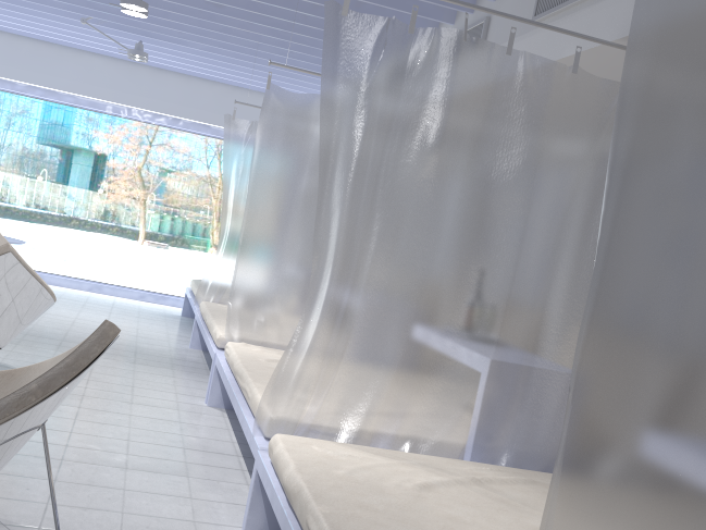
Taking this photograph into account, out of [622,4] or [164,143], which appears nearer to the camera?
[622,4]

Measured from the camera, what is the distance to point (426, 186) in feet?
11.2

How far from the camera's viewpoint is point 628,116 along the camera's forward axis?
3.81 feet

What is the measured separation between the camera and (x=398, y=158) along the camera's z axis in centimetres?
341

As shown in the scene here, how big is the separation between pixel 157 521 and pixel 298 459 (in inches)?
28.2

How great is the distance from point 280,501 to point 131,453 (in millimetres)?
1550

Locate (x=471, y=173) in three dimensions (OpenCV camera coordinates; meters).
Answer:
(0.43, -0.33, 3.48)

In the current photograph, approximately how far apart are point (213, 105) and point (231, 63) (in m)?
1.45

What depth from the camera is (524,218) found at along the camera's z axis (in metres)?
3.47

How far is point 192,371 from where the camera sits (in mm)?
6546

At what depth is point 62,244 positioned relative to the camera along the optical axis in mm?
11849

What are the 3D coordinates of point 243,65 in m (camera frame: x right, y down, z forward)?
(-1.01, -1.83, 8.99)

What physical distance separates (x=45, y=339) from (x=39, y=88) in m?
4.29

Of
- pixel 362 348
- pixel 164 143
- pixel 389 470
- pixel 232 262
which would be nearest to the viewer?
pixel 389 470

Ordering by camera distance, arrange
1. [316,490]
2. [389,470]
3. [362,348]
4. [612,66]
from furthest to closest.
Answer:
1. [612,66]
2. [362,348]
3. [389,470]
4. [316,490]

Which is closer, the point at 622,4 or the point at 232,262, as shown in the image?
the point at 622,4

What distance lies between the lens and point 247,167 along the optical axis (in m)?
7.67

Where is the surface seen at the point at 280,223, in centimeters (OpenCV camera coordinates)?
(-42, -24, 555)

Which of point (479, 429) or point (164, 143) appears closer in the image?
point (479, 429)

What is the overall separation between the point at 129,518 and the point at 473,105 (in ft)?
6.14

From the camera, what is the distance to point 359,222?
3378 mm

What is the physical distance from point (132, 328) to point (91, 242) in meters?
4.07

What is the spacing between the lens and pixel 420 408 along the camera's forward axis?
3.51 metres
